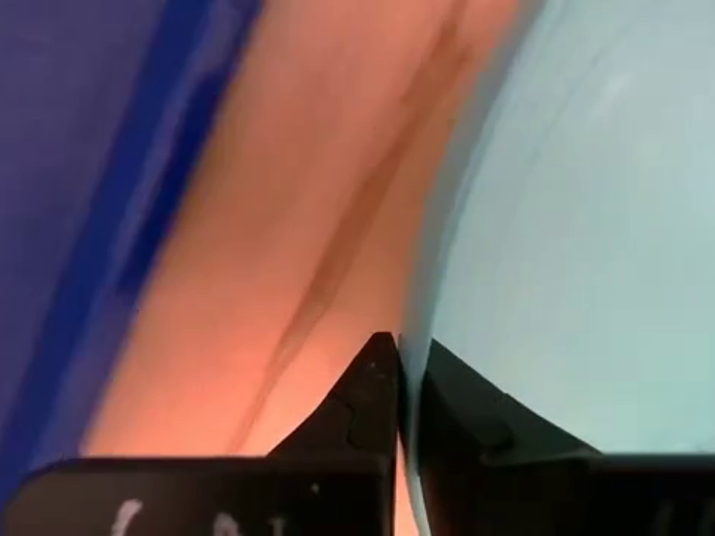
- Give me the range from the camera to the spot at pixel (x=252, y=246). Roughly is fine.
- 14 cm.
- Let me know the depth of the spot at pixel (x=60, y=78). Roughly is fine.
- Depth: 11 cm.
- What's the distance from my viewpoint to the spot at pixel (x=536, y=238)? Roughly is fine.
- Looks like 13 cm.
